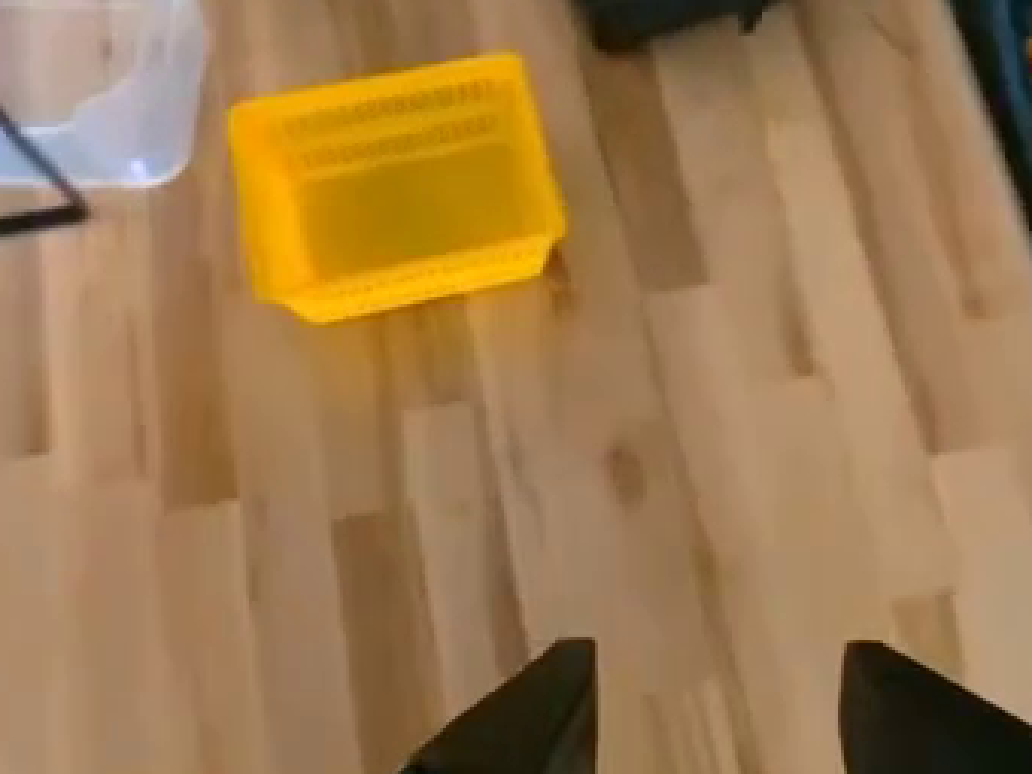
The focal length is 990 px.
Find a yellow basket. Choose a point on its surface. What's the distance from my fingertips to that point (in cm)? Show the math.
Where the fingertips would meet: pixel (739, 690), depth ≈ 11.0 cm
Yellow basket: pixel (393, 171), depth ≈ 55.1 cm
Ahead = object depth - fingertip depth = 55.1 - 11.0 = 44.1 cm
Right of the fingertips ≈ -15.3 cm
Down from the fingertips ≈ -21.4 cm
Total distance = √(ahead² + right² + down²) = √(44.1² + (-15.3)² + (-21.4)²) = 51.4 cm
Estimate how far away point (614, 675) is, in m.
0.49
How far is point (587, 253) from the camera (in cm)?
54.4
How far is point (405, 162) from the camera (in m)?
0.55
